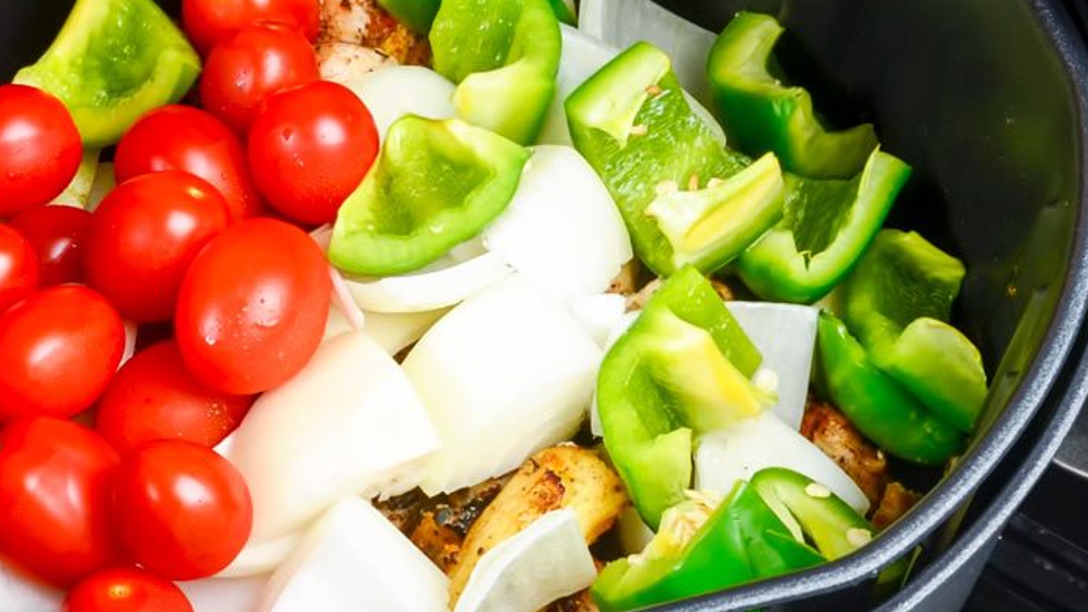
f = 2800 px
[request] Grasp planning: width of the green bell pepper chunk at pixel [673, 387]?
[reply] 2.9 centimetres
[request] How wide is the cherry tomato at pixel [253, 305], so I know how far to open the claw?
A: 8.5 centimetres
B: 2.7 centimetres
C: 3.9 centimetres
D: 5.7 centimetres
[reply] B
